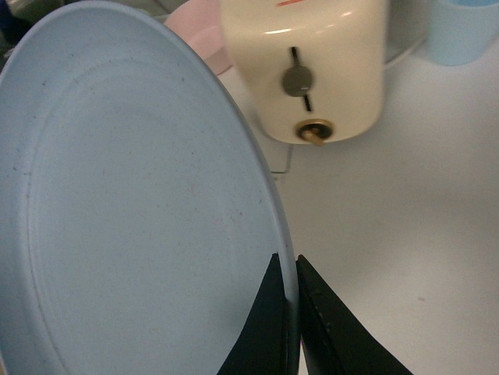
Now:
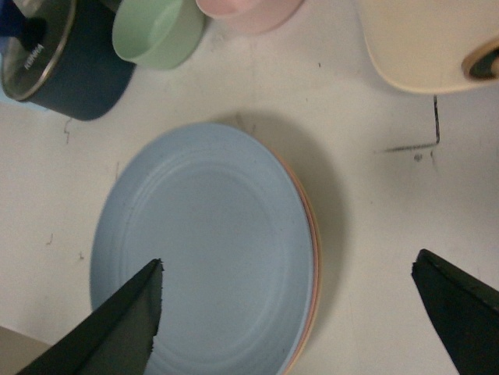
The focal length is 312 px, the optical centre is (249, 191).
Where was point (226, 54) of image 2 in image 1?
hidden
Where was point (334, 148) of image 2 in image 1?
hidden
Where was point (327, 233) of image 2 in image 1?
hidden
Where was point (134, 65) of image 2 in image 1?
hidden
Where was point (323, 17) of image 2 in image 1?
[237, 87]
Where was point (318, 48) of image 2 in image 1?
hidden
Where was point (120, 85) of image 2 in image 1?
hidden
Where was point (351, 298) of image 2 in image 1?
hidden
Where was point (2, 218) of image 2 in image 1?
out of view
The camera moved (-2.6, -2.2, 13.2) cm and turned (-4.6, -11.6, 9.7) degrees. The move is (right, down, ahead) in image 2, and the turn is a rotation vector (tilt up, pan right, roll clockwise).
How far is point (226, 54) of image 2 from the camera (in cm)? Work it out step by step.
Match in image 1: hidden, so can't triangulate
Depth ≈ 33.1 cm
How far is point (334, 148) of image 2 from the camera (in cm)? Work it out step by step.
Match in image 1: hidden, so can't triangulate
Depth ≈ 24.0 cm
